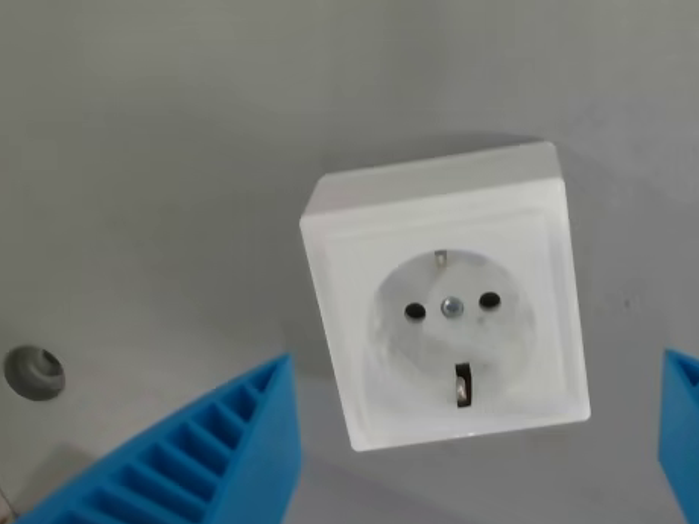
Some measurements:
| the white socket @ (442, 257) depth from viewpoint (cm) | 22.2 |
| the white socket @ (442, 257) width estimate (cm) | 6.0 |
